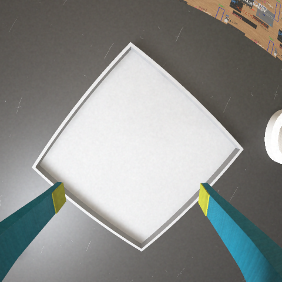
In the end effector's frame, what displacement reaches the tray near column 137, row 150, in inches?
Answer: 0.1 inches to the right, 0.4 inches up and 4.3 inches forward
